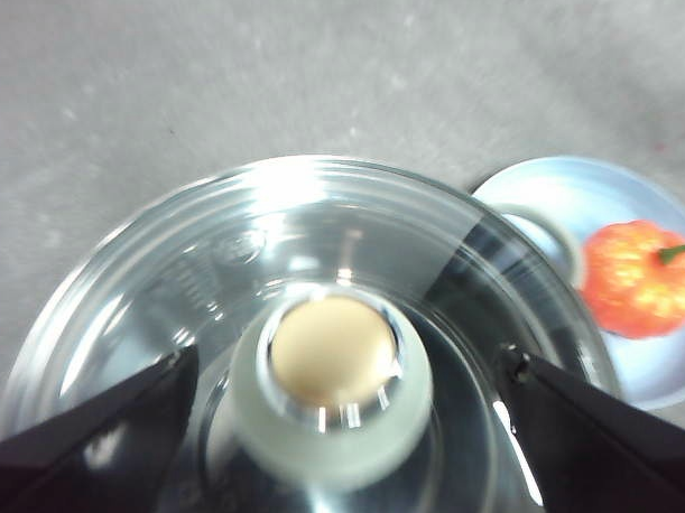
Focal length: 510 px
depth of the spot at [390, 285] 28.7 centimetres
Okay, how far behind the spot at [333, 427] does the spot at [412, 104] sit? 31.7 centimetres
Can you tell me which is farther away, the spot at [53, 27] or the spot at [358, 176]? The spot at [53, 27]
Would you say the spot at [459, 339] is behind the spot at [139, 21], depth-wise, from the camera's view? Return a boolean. False
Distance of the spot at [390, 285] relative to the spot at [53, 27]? 44.2 centimetres
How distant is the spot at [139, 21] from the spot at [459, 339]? 44.3 centimetres
